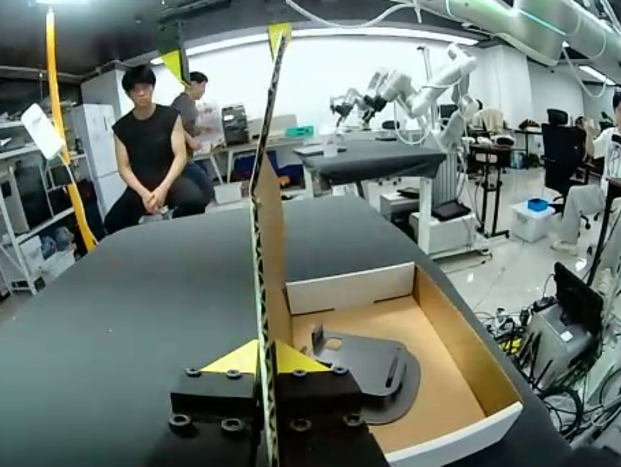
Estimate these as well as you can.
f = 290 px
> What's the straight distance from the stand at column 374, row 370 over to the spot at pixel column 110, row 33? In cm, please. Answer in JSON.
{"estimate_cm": 495.9}
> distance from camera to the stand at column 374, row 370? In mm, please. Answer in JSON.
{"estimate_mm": 184}
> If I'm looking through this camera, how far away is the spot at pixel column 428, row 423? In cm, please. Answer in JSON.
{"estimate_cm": 15.3}
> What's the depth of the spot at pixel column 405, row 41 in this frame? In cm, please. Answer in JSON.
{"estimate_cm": 418.2}
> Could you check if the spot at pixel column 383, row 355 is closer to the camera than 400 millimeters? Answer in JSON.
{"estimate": true}
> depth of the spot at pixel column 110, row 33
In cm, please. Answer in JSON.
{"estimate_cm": 273.7}
